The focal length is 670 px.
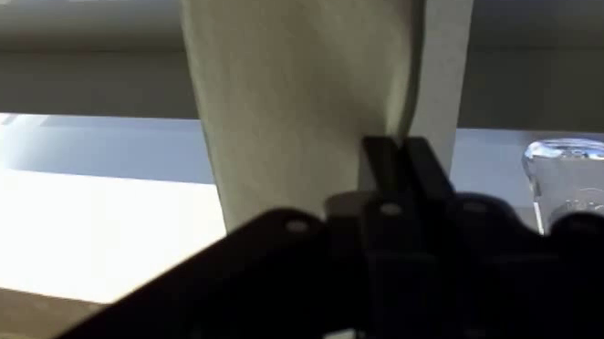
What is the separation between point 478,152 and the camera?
57.4 centimetres

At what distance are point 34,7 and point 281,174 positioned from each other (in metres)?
0.597

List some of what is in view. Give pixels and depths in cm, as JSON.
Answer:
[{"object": "towel", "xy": [302, 10], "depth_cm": 19.1}]

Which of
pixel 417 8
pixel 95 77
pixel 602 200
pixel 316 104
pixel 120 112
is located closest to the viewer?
pixel 417 8

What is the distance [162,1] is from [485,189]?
0.360 m

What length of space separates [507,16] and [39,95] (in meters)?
0.484

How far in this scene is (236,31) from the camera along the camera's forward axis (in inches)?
7.92

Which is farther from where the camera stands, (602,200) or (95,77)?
(95,77)

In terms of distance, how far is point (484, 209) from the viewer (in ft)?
0.432

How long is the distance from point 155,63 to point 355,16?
0.551m

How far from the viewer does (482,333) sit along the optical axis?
0.102 metres

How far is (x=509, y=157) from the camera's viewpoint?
0.570m

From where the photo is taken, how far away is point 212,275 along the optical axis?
4.22 inches

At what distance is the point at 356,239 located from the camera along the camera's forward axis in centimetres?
12.8

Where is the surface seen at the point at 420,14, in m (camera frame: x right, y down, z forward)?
(0.032, -0.042, 0.180)

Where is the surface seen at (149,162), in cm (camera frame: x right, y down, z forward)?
(-16.2, -0.8, 70.4)

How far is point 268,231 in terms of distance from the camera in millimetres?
120

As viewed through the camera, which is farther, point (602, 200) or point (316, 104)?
point (602, 200)
